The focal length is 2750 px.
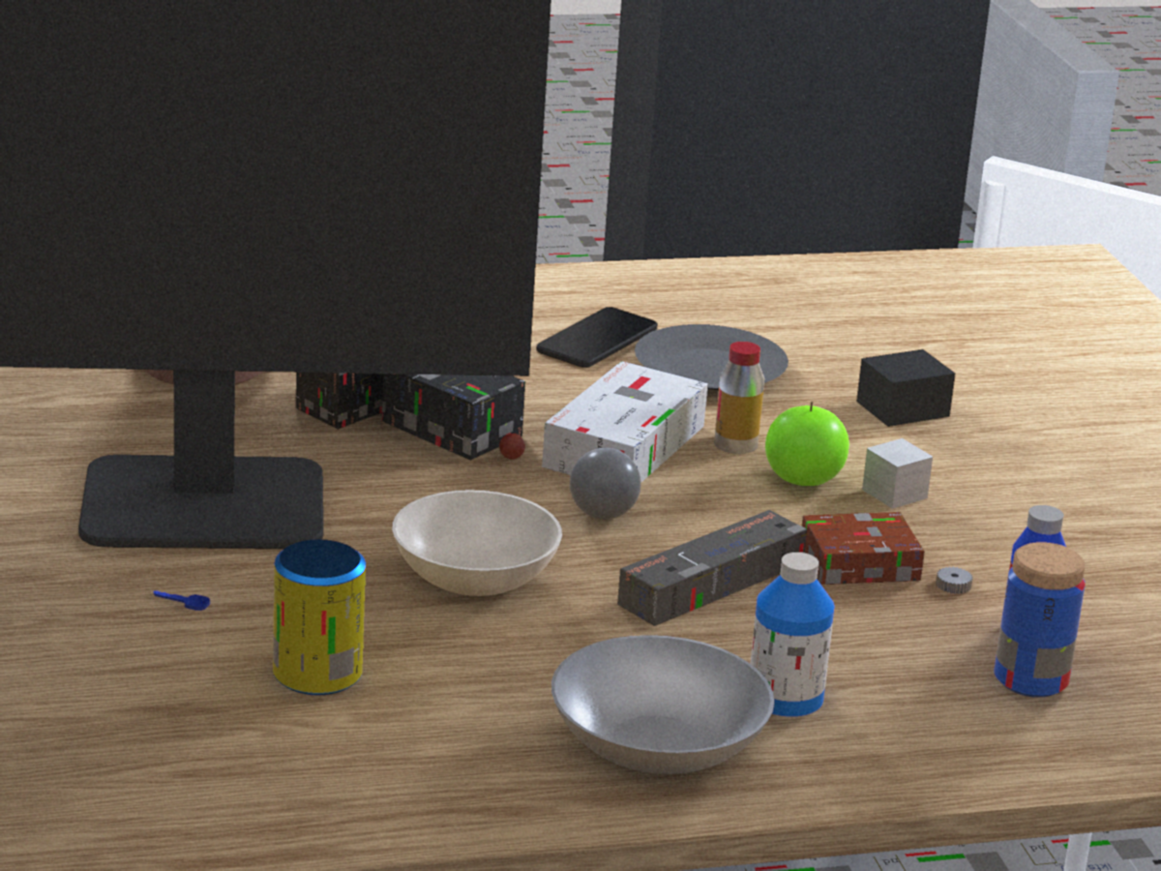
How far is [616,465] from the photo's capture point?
2.53 m

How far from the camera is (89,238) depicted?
2.41 metres

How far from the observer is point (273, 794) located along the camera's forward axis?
2.12 metres

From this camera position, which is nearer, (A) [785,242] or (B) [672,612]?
(B) [672,612]

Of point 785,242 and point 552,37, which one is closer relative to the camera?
point 785,242

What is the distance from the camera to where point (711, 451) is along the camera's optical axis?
270.8 centimetres

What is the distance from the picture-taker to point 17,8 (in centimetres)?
231.3

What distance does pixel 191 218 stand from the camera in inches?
94.90

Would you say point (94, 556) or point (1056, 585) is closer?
point (1056, 585)

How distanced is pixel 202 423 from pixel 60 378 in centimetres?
31.6

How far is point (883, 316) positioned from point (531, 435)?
1.698ft

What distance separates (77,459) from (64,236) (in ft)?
0.93

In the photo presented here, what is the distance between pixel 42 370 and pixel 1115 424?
3.598 feet

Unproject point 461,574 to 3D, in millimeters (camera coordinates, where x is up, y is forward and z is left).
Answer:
(-120, 2367, 103)

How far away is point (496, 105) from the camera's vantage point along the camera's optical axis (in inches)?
94.09

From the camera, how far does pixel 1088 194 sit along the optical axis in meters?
3.75

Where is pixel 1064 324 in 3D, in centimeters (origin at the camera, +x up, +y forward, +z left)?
(12.3, 305.0, -53.8)
